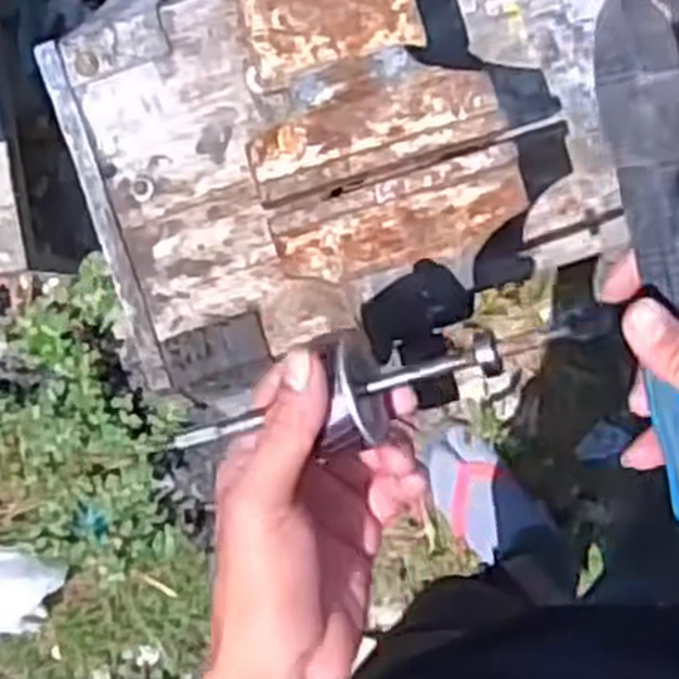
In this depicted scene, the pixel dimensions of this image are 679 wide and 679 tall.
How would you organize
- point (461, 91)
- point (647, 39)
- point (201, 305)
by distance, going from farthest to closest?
point (201, 305) → point (461, 91) → point (647, 39)

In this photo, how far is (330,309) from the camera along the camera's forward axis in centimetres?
76.8

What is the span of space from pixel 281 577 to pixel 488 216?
270 mm

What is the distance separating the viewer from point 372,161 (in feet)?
1.91

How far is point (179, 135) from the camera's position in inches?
30.37

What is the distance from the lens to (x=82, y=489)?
1.38 m

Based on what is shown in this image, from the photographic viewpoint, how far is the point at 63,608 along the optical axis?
4.686 ft

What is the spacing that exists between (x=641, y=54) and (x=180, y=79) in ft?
1.47

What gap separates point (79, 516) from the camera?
4.536 feet

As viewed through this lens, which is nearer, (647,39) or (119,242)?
(647,39)

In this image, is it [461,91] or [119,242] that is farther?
[119,242]

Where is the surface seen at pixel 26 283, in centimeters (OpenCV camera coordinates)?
(-43.5, -7.9, 139.3)

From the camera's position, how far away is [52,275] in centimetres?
138.4

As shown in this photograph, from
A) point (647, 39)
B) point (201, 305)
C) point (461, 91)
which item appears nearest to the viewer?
point (647, 39)

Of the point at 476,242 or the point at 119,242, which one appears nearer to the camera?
the point at 476,242

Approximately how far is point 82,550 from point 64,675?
203 millimetres

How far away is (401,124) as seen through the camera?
59.0 centimetres

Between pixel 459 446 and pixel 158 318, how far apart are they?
0.65 meters

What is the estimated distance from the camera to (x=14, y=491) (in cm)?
142.4

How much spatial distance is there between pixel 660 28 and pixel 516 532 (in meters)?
1.04

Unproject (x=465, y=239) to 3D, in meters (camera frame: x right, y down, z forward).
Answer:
(0.075, -0.059, 0.594)

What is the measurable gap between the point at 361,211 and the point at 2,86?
0.79m

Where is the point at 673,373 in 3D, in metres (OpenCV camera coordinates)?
(0.138, 0.014, 0.414)
